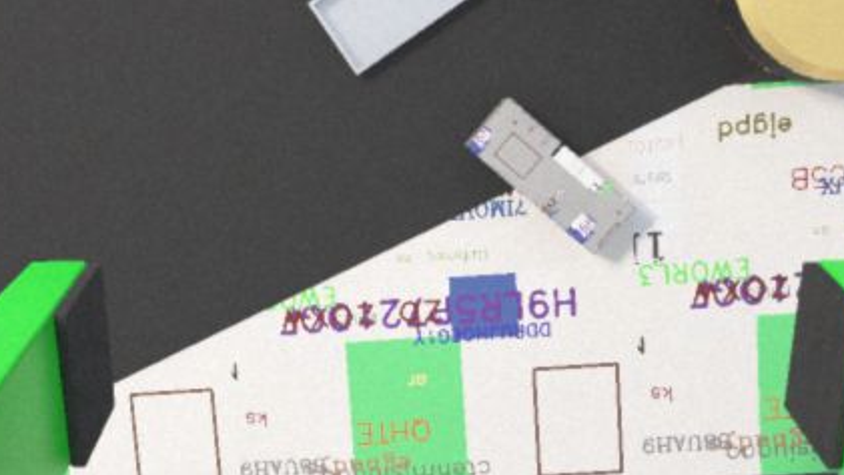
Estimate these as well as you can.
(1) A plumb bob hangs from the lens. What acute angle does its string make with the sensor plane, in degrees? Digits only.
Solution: 83
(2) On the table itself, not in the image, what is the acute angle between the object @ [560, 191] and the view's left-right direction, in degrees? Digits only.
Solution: 41
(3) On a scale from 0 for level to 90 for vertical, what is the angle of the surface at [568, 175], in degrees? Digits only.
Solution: 0
